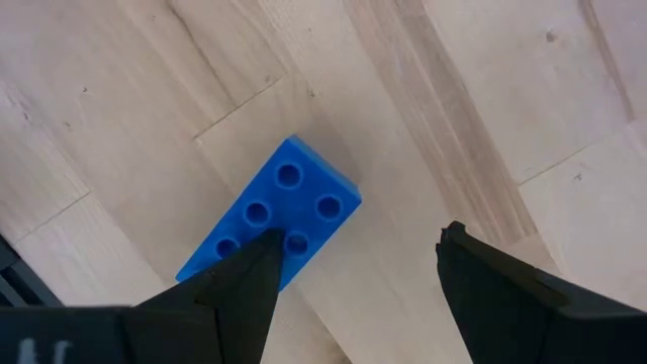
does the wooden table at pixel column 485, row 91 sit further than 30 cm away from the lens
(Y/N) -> N
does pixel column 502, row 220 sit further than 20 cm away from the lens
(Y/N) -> N
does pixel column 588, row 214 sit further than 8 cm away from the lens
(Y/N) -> Y
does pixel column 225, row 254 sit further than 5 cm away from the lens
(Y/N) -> Y
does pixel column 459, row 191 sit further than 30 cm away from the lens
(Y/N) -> N
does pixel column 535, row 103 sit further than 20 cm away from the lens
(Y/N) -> N
